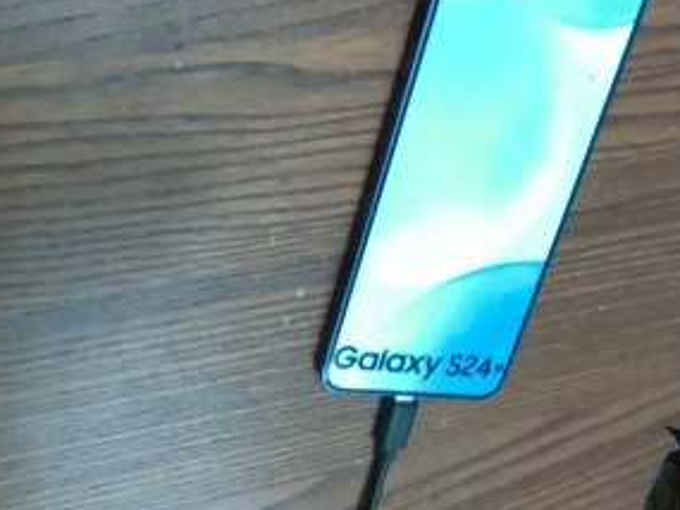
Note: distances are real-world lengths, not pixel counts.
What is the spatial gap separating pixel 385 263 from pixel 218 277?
5.6cm

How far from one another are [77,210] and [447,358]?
0.142m

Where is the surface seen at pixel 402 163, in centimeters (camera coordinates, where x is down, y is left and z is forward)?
(-2.9, -1.9, 25.0)

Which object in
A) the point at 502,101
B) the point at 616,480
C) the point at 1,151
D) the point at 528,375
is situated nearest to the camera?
the point at 1,151

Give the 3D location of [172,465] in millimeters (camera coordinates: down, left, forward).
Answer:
(74, 59, 269)

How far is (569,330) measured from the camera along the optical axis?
1.052 feet

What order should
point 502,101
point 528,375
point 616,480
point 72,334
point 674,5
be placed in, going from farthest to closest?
1. point 616,480
2. point 528,375
3. point 674,5
4. point 502,101
5. point 72,334

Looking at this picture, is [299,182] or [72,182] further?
[299,182]

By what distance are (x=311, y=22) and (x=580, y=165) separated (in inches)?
4.31

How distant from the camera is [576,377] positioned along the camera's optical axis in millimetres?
333

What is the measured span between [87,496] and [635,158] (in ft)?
0.754

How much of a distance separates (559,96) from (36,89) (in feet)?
0.540

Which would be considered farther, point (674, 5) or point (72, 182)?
point (674, 5)

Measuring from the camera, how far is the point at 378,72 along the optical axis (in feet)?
0.795

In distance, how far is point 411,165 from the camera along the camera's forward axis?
252 millimetres

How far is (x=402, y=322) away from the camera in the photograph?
27.4 cm

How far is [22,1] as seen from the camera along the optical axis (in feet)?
0.627

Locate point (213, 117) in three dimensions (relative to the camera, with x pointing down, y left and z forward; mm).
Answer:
(-41, 38, 226)

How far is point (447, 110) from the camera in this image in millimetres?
249

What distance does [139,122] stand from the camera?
8.53 inches

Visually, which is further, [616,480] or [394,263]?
[616,480]

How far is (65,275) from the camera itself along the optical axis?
0.225 m

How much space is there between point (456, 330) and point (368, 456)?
0.062m
